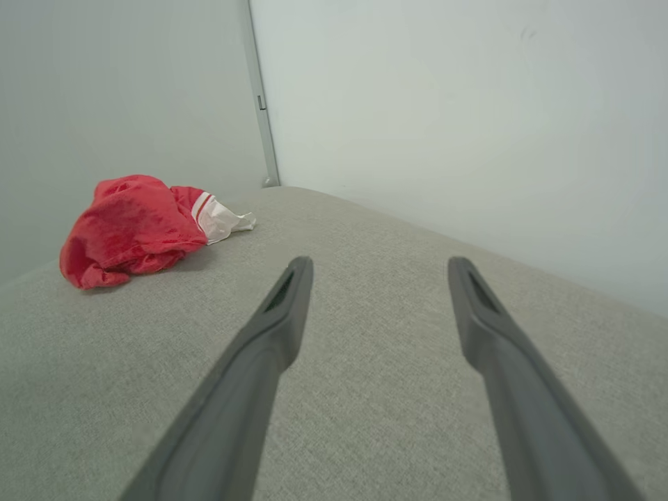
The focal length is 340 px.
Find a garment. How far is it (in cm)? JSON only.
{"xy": [141, 229], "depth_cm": 37.0}
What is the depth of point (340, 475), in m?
0.202
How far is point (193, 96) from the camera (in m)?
0.783
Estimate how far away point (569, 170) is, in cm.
49.3
